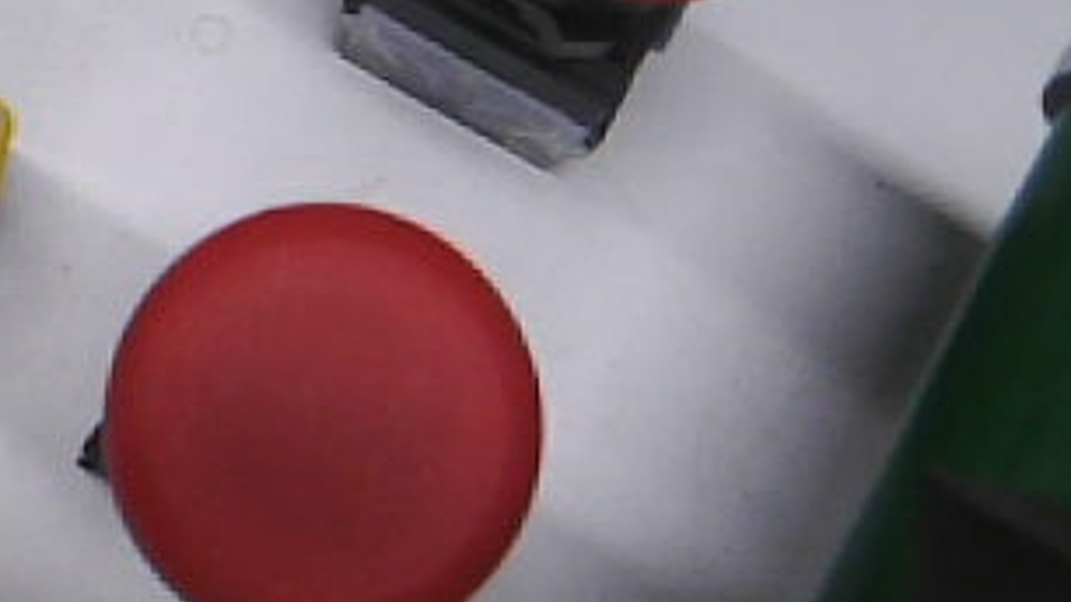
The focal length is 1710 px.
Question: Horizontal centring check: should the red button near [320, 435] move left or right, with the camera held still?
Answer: right

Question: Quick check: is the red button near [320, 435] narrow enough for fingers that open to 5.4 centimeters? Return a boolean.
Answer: true

